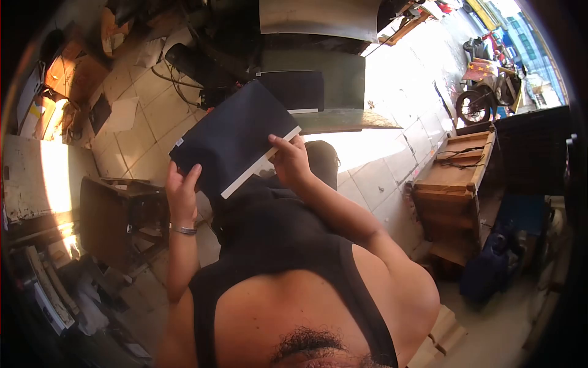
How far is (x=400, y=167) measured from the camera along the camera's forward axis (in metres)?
1.17

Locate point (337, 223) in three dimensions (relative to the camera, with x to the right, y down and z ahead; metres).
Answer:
(0.100, 0.081, 0.380)

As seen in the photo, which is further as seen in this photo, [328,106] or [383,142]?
[383,142]

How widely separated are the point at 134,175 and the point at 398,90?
1.91 meters

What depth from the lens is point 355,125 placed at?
0.56 meters

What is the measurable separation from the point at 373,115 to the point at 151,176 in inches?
48.56

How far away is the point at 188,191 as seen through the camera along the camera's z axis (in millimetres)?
325

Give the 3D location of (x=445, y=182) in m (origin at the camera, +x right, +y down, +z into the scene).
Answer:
(0.953, -0.012, 0.861)

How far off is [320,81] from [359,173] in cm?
69.0

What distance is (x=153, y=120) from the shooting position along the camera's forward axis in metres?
0.86

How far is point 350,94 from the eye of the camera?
0.67m

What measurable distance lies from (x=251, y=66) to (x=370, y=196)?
1.01 m

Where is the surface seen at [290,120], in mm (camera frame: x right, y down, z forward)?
(4, -138, 391)

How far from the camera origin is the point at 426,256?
1189mm

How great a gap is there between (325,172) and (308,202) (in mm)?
238

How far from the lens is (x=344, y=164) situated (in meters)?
1.11

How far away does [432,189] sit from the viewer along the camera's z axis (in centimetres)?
95.9

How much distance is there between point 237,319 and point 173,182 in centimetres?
28.5

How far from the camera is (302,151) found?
383mm
